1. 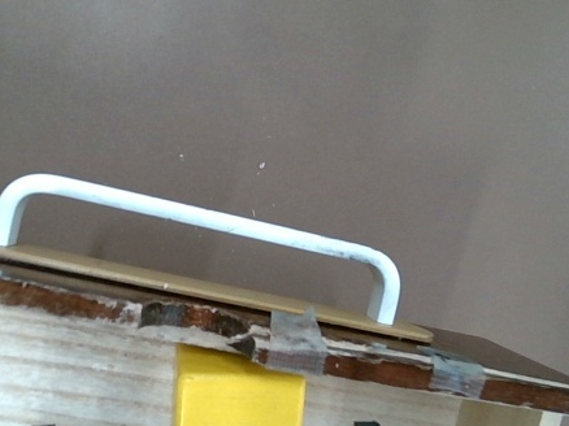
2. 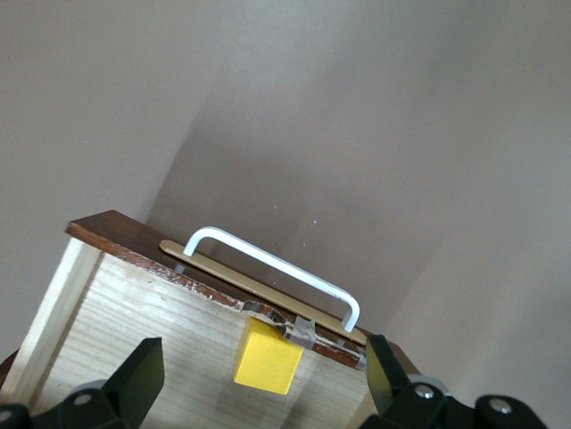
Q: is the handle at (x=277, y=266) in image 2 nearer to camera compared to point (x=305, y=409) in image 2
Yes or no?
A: Yes
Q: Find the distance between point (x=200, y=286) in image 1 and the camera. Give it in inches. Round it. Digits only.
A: 8
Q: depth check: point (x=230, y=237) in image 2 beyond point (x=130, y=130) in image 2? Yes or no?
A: No
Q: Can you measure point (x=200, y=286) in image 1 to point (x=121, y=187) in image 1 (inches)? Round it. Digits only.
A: 6
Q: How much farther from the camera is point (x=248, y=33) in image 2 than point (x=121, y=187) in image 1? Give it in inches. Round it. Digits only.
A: 3
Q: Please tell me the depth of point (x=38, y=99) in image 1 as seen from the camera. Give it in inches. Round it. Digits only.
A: 12
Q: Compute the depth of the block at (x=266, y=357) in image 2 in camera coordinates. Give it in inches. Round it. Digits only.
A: 11
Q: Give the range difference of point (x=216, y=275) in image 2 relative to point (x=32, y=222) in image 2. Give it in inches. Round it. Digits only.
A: -5
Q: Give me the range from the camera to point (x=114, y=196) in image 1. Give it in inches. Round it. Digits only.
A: 7
